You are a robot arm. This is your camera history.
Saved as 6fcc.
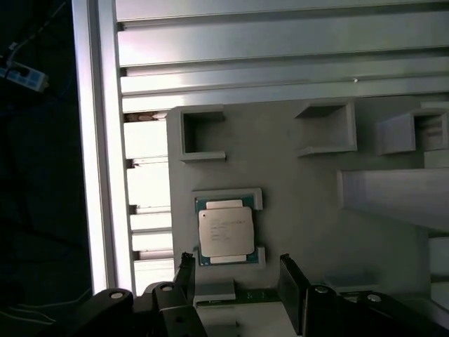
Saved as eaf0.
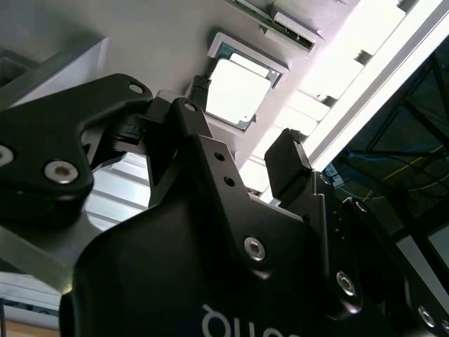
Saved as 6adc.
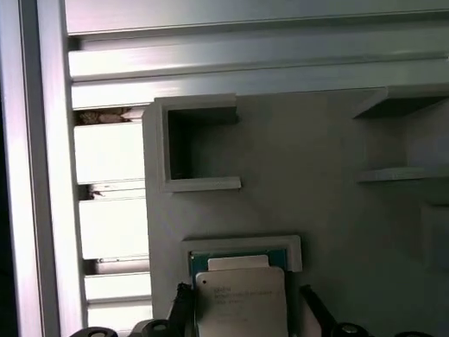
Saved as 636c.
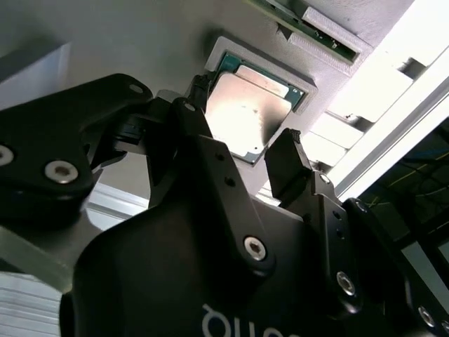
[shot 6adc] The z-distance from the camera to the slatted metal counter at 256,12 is 182 millimetres.
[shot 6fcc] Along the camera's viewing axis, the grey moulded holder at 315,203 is 231 millimetres out.
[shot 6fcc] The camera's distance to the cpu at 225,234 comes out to 215 millimetres.
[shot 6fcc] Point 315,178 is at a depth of 230 millimetres.
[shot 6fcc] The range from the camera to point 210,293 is 211 millimetres.
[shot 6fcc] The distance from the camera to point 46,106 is 1040 millimetres.
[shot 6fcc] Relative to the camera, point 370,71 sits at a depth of 237 millimetres.
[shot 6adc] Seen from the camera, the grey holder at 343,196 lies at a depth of 171 millimetres.
